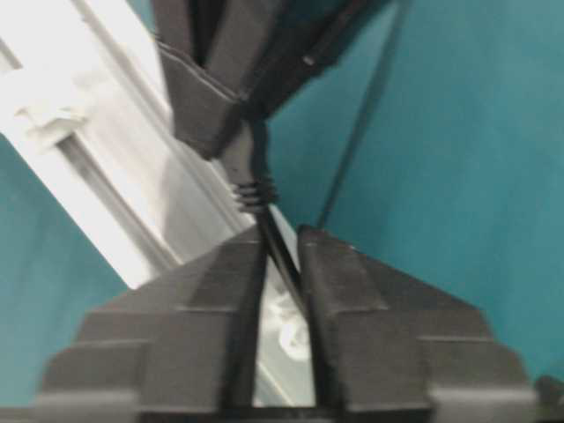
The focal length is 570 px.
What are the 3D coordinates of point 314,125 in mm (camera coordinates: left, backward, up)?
(-15, -248, 41)

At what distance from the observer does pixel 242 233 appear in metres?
0.141

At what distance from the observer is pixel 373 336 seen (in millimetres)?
83

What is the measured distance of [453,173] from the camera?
0.266 meters

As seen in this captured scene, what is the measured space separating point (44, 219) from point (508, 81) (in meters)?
0.215

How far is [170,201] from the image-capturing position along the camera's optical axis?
0.209 metres

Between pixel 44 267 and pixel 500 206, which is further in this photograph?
pixel 500 206

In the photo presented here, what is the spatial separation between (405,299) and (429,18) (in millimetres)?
200

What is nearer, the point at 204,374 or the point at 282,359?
the point at 204,374

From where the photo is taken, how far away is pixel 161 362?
7.9cm

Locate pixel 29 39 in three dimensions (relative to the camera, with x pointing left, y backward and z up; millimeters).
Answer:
(85, -196, 62)

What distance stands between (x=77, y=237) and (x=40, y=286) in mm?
23

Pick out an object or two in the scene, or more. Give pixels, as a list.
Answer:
- cord (264, 224)

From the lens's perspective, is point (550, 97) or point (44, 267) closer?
point (44, 267)

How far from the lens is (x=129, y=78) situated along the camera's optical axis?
203 millimetres

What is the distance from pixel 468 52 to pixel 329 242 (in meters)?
0.174

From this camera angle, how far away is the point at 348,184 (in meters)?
0.254

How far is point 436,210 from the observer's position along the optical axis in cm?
26.5
